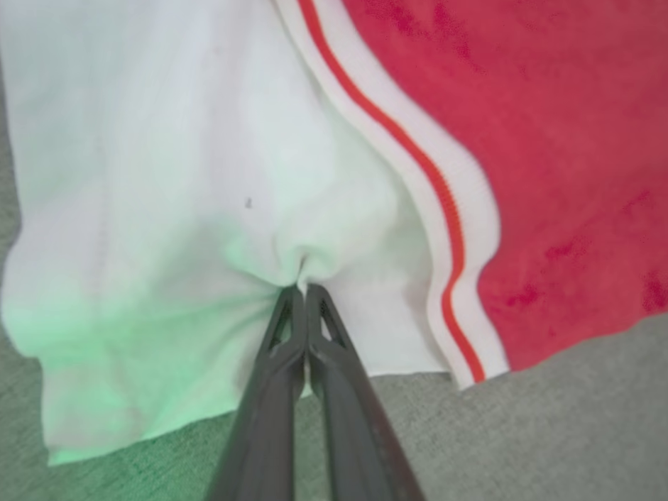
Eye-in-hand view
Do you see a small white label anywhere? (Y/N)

N

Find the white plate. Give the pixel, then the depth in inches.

not found

How far is the spot at <436, 249> from where the picture was taken?

3.9 inches

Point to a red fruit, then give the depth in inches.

can't see any red fruit

Next, the distance between the spot at <60, 250> and the green glow @ <89, 350>.

1.0 inches

